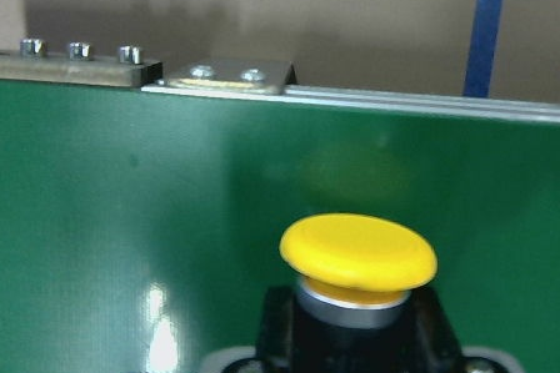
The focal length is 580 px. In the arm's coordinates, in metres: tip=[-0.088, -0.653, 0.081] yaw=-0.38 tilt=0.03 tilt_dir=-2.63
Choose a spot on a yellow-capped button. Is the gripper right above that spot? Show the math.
Yellow-capped button: pixel (358, 253)
Where the gripper would land: (358, 320)
Error right in the picture ~ 0.000 m
Error up in the picture ~ 0.026 m
Picture right, in the arm's axes = (cos(yaw), sin(yaw)) = (cos(-0.38), sin(-0.38)) = (0.929, -0.371)
Picture up, in the arm's axes = (-sin(yaw), cos(yaw)) = (0.371, 0.929)
Move = error right * picture right + error up * picture up = 0.000 * (0.929, -0.371) + 0.026 * (0.371, 0.929) = (0.010, 0.024) m
New position = tip + move = (-0.088, -0.653) + (0.010, 0.024) = (-0.078, -0.629) m
Distance to move = sqrt(0.010**2 + 0.024**2) = 0.026 m
Lined up (within 0.02 m)? 0.026 >= 0.02, so no
